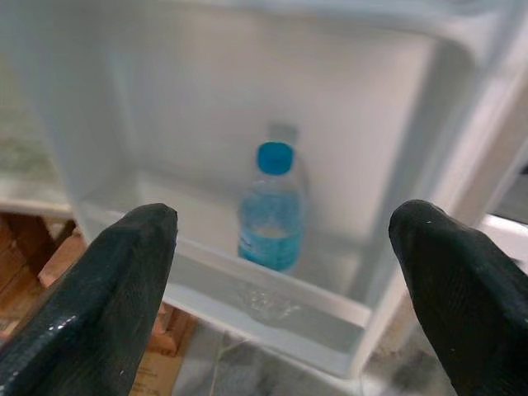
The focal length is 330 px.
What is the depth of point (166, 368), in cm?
62.9
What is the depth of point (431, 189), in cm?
21.7
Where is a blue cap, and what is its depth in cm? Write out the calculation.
Pixel: (274, 154)
Opposite edges: (257, 157), (292, 160)
Apparent size = sqrt((292 - 257)**2 + (160 - 157)**2) = 35 px
True size ~ 2.8 cm
Distance from the camera = focal length * true size / apparent size = 330 * 2.8 / 35 = 26.4 cm
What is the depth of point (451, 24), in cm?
16.4
